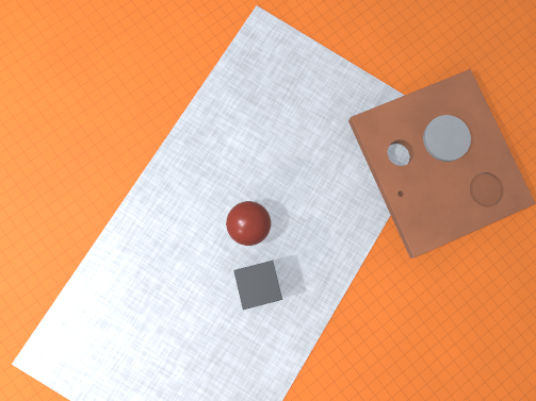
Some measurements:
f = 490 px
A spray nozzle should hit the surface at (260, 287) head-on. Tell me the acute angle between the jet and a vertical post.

0 deg.

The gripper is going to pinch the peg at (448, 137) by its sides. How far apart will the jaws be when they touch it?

5 centimetres.

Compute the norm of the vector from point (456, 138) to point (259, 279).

24 centimetres.

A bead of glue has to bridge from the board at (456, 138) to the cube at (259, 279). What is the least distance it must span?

13 centimetres.

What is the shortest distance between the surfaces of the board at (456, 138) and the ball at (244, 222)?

11 centimetres.

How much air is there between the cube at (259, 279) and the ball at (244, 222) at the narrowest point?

2 centimetres.

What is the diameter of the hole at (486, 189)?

4 centimetres.

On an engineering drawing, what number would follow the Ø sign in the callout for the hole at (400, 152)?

3 centimetres.

